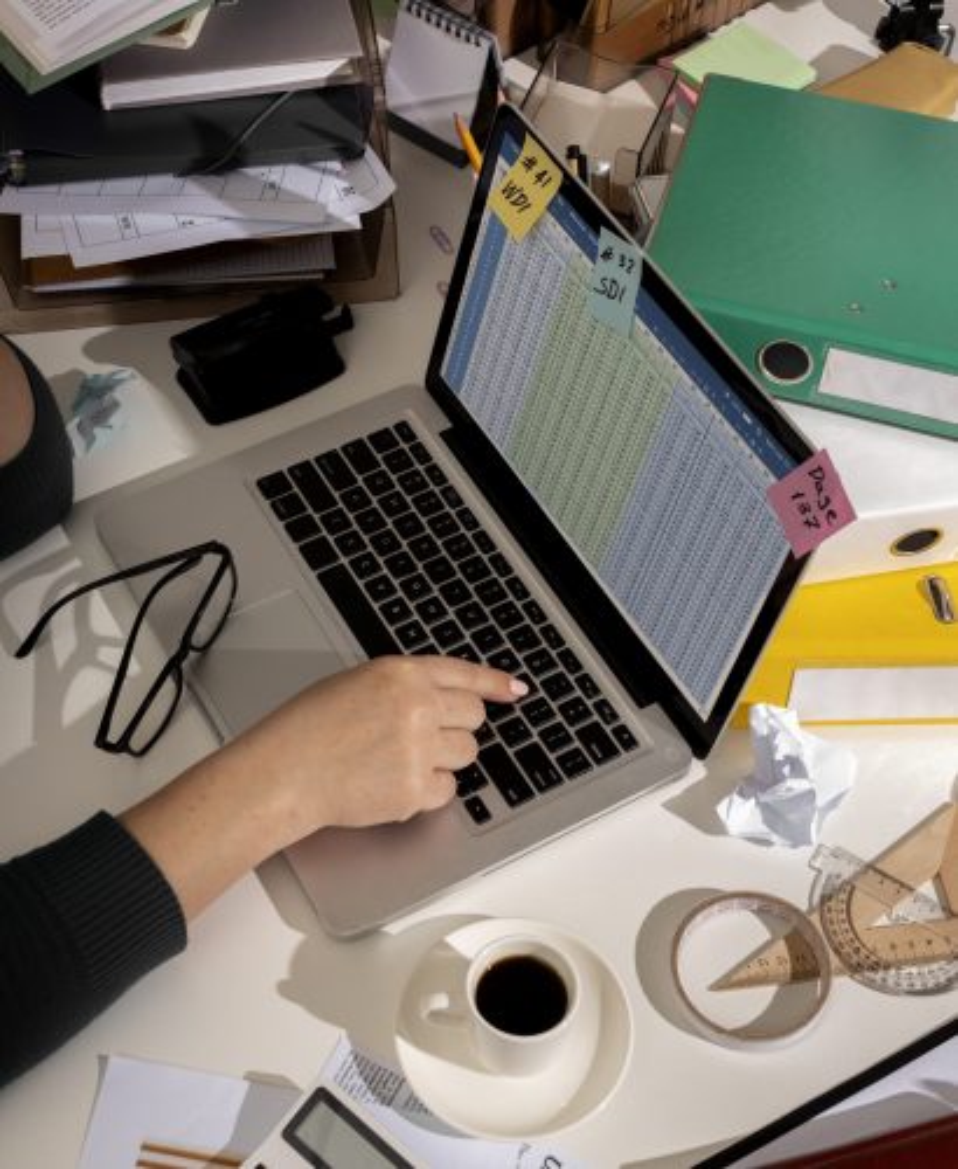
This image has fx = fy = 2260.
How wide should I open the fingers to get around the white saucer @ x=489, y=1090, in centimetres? 13.0 centimetres
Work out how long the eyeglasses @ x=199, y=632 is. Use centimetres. 14.7 centimetres
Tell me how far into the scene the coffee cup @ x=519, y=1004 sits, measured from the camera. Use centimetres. 125.5 centimetres
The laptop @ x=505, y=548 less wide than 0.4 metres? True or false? True
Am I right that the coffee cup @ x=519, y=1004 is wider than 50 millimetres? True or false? True
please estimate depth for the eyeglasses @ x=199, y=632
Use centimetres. 142.0 centimetres
